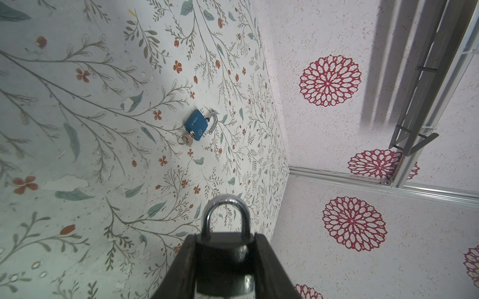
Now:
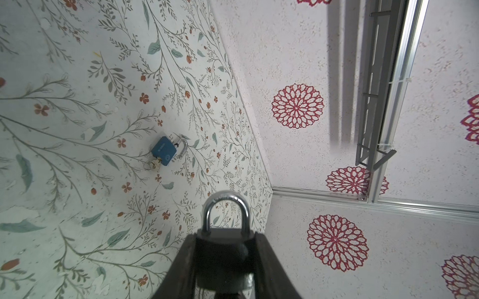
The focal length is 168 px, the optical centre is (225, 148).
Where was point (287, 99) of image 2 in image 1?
[319, 73]
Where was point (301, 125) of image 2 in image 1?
[330, 103]
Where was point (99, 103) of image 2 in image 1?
[135, 70]
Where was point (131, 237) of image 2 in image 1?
[167, 209]
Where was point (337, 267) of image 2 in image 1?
[352, 246]
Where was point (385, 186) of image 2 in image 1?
[415, 171]
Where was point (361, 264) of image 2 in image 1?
[377, 245]
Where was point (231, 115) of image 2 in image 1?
[258, 89]
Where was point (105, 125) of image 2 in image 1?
[142, 95]
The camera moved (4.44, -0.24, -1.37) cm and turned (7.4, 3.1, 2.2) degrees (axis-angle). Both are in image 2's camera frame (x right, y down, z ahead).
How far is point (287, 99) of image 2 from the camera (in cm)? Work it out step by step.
In image 1: (319, 73)
Lens distortion: small, but non-square pixels can throw off triangulation
Estimated depth ≈ 59.0 cm
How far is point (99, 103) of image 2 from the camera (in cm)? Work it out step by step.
In image 1: (135, 70)
Lens distortion: small, but non-square pixels can throw off triangulation
Estimated depth ≈ 22.5 cm
